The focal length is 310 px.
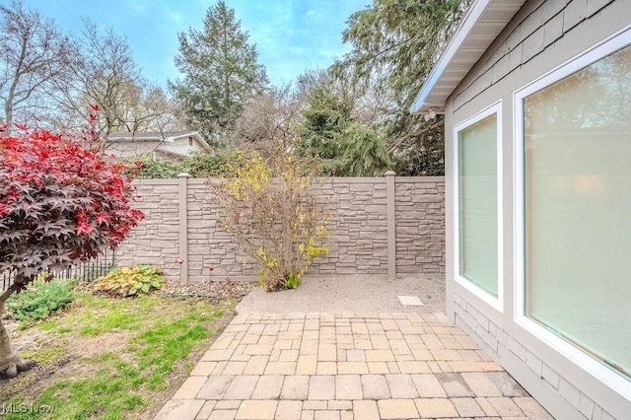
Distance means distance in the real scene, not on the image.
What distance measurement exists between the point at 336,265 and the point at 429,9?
6.54 metres

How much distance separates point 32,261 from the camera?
8.71 ft

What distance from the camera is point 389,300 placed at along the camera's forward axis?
16.3 ft

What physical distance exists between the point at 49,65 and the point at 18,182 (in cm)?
1125

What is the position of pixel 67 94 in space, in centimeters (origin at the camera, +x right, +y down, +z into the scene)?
(-857, -400, 1077)

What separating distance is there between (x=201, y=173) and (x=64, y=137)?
4.80 meters

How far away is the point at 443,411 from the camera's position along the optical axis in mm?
2307

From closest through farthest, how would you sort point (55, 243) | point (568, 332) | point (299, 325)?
1. point (568, 332)
2. point (55, 243)
3. point (299, 325)

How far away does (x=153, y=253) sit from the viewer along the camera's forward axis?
6301 mm

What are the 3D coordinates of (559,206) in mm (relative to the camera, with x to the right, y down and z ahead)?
(1799, -25, 2299)

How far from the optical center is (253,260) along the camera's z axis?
6141mm

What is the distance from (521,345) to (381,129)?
8191 millimetres

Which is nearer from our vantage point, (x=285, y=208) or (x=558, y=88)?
(x=558, y=88)

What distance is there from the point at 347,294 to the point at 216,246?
2774mm

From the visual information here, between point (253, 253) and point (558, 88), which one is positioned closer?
point (558, 88)

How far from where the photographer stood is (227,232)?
240 inches

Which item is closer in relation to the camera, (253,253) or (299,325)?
(299,325)

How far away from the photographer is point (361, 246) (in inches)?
248

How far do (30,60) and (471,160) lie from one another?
14.1 meters

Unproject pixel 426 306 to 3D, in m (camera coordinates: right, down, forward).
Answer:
(1.68, 1.45, 4.71)

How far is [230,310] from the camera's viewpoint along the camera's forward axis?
4.73 m

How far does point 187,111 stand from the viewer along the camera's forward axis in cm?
1811

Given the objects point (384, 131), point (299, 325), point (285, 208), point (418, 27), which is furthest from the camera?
point (384, 131)
